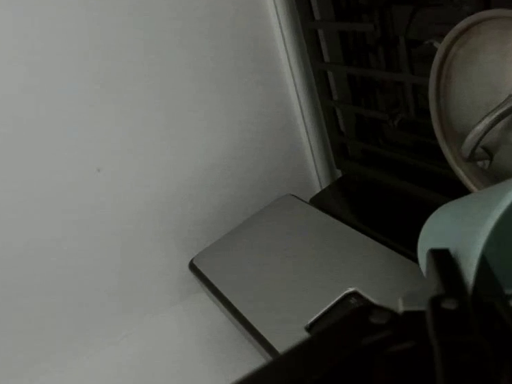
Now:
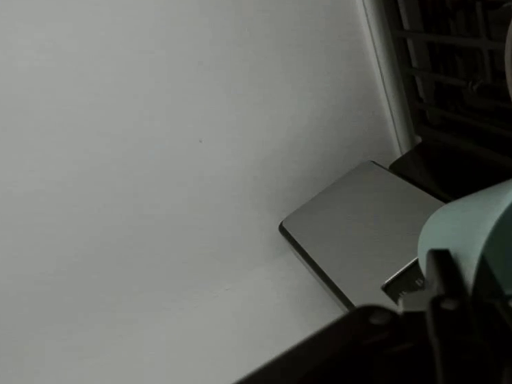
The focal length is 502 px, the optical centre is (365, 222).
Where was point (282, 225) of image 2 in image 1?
[192, 262]
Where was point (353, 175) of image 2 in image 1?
[271, 209]
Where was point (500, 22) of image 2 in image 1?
[423, 58]
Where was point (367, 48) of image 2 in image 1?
[285, 80]
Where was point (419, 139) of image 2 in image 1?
[339, 173]
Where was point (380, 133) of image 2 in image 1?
[298, 167]
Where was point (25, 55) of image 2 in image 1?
out of view
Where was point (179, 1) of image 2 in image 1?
[78, 17]
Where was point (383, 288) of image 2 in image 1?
[307, 329]
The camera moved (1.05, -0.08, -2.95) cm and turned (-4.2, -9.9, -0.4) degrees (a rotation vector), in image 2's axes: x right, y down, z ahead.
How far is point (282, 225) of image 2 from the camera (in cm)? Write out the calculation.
In image 1: (192, 262)
Lens distortion: small
With the camera's turn undone = (192, 262) rotated by (4.2, 9.9, 0.4) degrees = (285, 223)
Disparity in x = 285 - 282 = 3 px, too small to triangulate
Estimated depth ≈ 76.5 cm
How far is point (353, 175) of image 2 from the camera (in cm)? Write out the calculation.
In image 1: (271, 209)
Lens distortion: small
With the camera's turn undone = (271, 209) rotated by (4.2, 9.9, 0.4) degrees = (359, 172)
Disparity in x = 359 - 353 = 6 px, too small to triangulate
Estimated depth ≈ 77.1 cm
